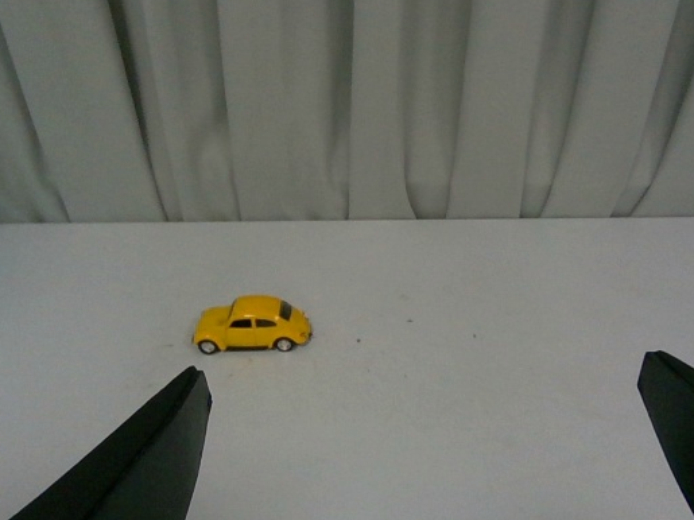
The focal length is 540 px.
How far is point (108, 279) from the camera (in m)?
0.595
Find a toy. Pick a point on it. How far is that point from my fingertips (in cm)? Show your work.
Where the fingertips would meet: at (399, 370), depth ≈ 10.0 cm
Toy: at (256, 321), depth ≈ 46.0 cm
Forward = object depth - fingertip depth = 46.0 - 10.0 = 36.0 cm
Right of the fingertips ≈ -9.4 cm
Down from the fingertips ≈ 3.8 cm
Total distance = √(forward² + right² + down²) = √(36.0² + (-9.4)² + 3.8²) = 37.4 cm
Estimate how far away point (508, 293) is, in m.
0.568
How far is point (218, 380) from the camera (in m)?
0.461
